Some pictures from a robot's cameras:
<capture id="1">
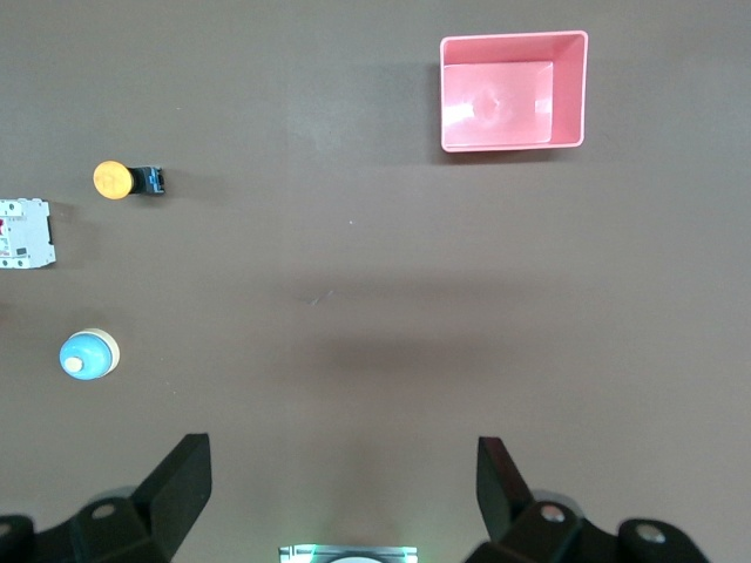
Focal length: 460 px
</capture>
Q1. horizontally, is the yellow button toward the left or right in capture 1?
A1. left

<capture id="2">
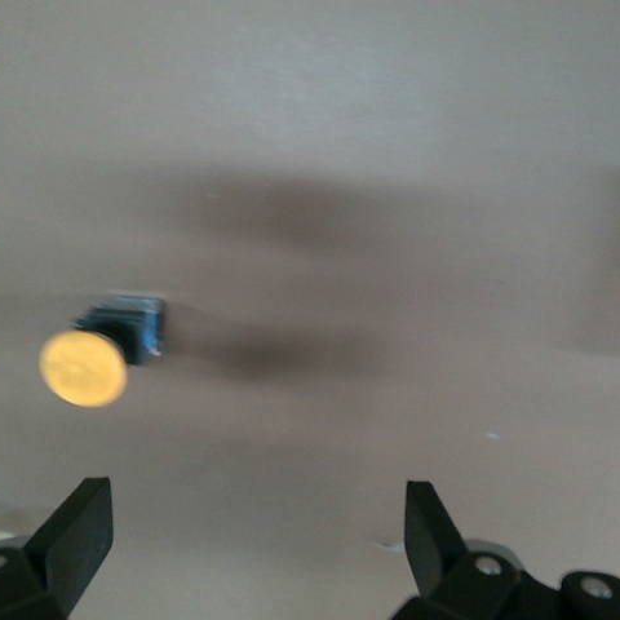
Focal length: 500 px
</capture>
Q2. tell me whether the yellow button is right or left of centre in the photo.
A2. left

